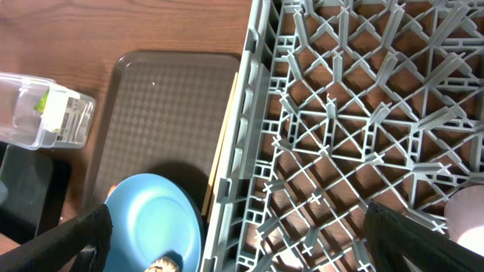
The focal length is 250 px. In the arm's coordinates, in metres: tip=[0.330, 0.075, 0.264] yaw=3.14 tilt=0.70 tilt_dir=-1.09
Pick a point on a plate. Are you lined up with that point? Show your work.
Plate: pixel (155, 214)
Spot straight below the gripper: (309, 191)
Gap right in the image ≈ -0.261 m
Gap up in the image ≈ -0.045 m
Image right, in the arm's axes = (cos(yaw), sin(yaw)) = (cos(3.14), sin(3.14)) = (-1.000, 0.002)
Image up, in the arm's axes = (-sin(yaw), cos(yaw)) = (-0.002, -1.000)
Move = gap right * image right + gap up * image up = -0.261 * (-1.000, 0.002) + (-0.045) * (-0.002, -1.000) = (0.261, 0.044) m
Target = tip + move = (0.330, 0.075) + (0.261, 0.044) = (0.591, 0.119) m
Distance to move = sqrt(0.261^2 + 0.044^2) = 0.265 m
Lined up (within 0.02 m)? 0.265 >= 0.02, so no
